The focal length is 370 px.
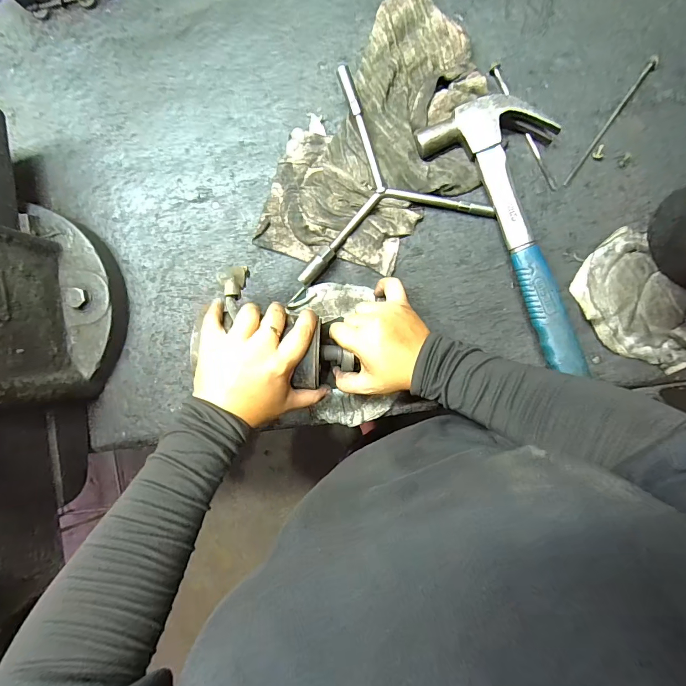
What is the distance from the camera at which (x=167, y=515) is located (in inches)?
11.03

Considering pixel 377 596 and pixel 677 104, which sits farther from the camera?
pixel 677 104

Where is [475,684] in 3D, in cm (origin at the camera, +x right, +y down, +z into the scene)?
(4.7, 12.0, 13.0)

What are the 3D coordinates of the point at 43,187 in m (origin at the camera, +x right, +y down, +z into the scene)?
(-0.380, -0.197, 0.470)

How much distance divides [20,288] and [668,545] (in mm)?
530

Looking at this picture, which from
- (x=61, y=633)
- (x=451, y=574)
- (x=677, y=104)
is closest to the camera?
(x=451, y=574)

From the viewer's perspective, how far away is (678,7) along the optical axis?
38.0 cm

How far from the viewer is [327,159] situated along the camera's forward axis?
1.339 feet

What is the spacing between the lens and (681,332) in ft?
1.214

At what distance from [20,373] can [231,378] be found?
22.9 centimetres

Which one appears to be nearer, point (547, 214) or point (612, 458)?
point (612, 458)

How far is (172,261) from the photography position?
1.484ft

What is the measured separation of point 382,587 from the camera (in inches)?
6.66

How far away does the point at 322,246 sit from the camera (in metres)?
0.421

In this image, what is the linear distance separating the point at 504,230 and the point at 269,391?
11.34 inches

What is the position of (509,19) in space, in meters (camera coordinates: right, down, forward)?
(0.179, -0.347, 0.396)

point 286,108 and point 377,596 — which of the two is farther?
point 286,108

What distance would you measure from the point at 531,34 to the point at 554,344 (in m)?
0.333

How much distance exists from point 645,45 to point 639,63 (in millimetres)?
20

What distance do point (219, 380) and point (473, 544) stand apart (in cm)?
24.6

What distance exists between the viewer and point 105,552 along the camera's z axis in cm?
25.6

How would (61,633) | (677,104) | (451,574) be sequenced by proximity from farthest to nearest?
(677,104) > (61,633) > (451,574)

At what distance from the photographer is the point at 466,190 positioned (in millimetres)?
404
